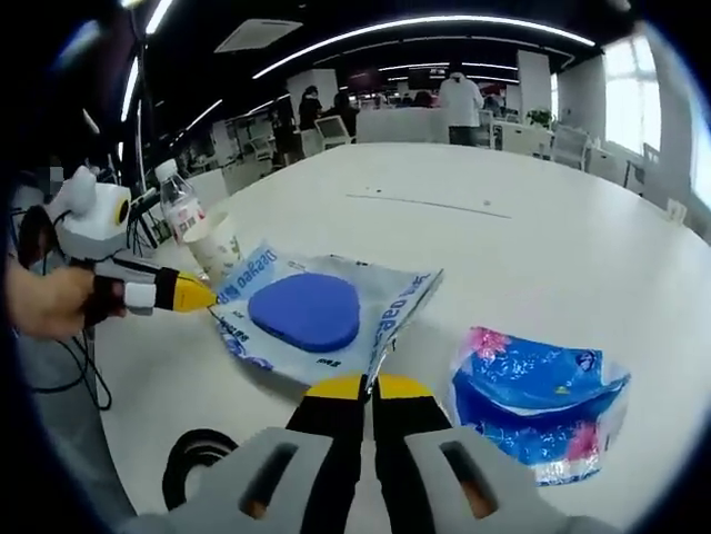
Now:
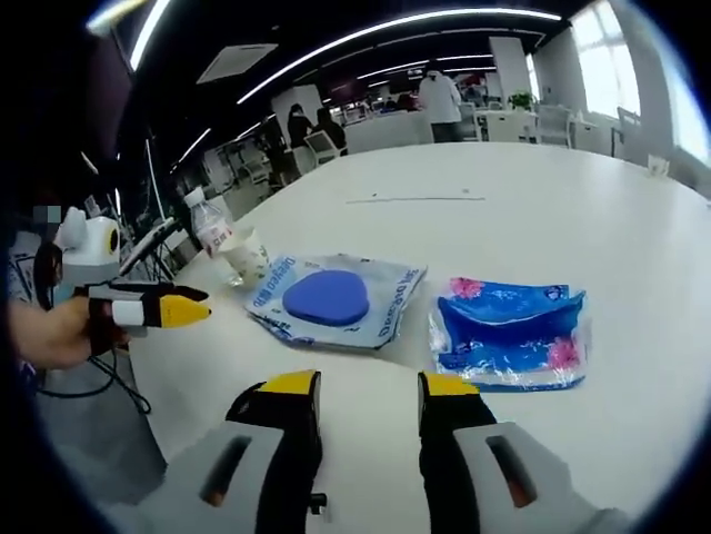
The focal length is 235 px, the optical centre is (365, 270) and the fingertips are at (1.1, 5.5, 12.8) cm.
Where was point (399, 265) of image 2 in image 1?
[403, 272]
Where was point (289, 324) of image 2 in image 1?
[247, 335]
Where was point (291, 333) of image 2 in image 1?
[247, 348]
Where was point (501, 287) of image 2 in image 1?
[529, 347]
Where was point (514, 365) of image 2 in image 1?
[531, 459]
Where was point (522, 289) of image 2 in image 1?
[553, 353]
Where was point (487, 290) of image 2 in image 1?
[512, 351]
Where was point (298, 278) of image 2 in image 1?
[274, 279]
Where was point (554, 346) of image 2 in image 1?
[576, 433]
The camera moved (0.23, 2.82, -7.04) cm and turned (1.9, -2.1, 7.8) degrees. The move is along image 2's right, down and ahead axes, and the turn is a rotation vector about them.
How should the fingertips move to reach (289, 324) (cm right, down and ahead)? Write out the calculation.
In image 1: (247, 335)
Lens distortion: too large to triangulate
Depth ≈ 24.6 cm
Right of the camera ≈ -8.5 cm
Down from the camera ≈ 6.0 cm
From the fingertips = (right, down, depth) − fingertips = (-8.5, 6.0, 24.6) − (1.1, 5.5, 12.8) = (-9.6, 0.5, 11.8) cm
Between the fingers? no
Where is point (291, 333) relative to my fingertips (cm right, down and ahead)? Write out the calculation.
In image 1: (247, 348)
Lens distortion: too large to triangulate
Depth ≈ 23.3 cm
Right of the camera ≈ -7.8 cm
Down from the camera ≈ 6.6 cm
From the fingertips = (right, down, depth) − fingertips = (-7.8, 6.6, 23.3) − (1.1, 5.5, 12.8) = (-8.9, 1.1, 10.5) cm
Between the fingers? no
